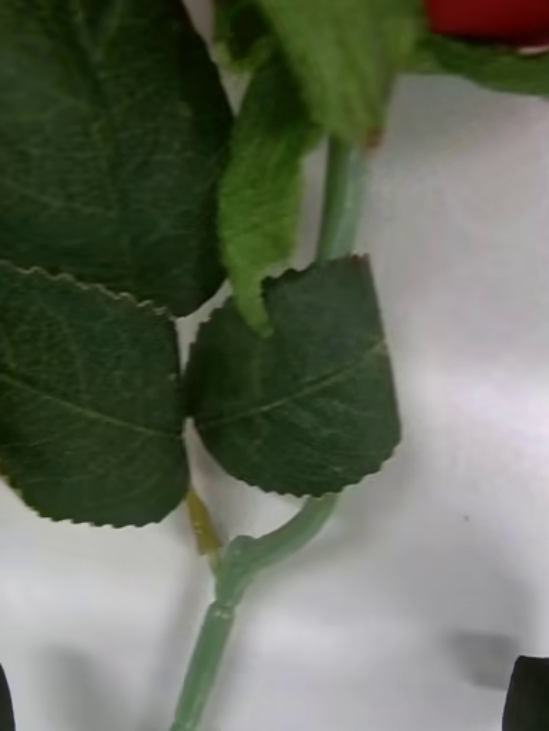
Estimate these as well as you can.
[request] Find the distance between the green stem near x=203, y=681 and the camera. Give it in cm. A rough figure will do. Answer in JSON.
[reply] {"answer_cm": 11}
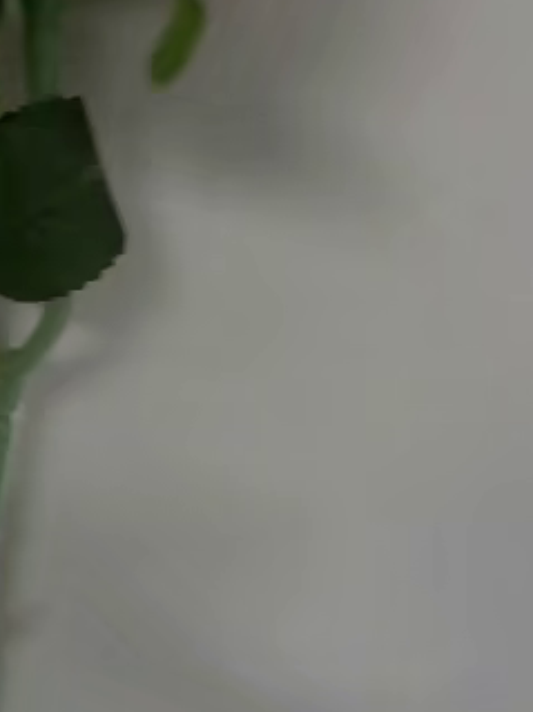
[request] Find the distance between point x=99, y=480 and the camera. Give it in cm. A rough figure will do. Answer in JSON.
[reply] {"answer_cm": 18}
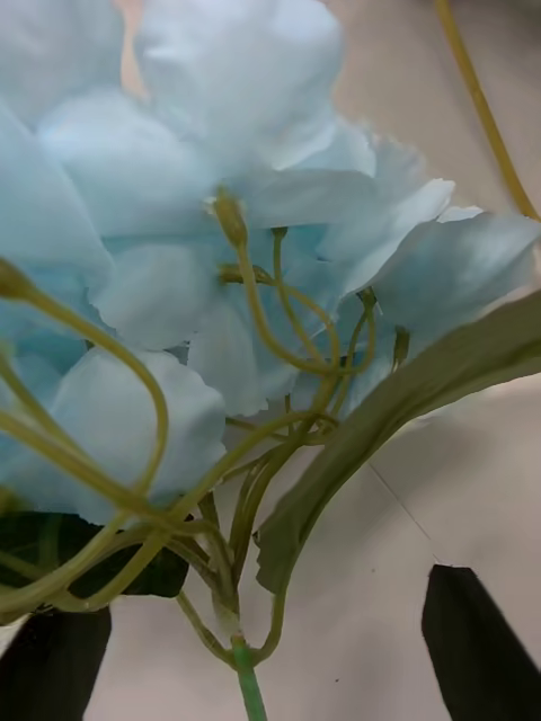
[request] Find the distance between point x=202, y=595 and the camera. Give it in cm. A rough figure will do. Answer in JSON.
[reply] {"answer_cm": 13}
